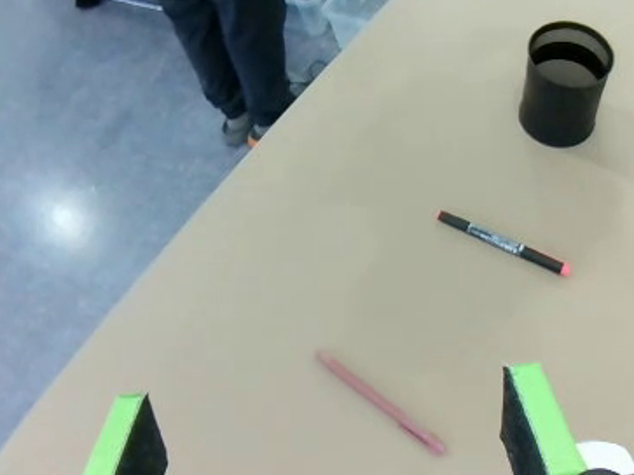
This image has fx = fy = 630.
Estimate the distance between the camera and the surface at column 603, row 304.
0.535 m.
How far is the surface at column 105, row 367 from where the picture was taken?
0.593 m.
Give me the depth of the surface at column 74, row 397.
0.584 m.
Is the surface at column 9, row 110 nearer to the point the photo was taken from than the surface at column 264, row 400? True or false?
False.
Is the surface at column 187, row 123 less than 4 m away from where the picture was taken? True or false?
True.
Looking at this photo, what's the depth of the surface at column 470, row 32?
0.694 m.
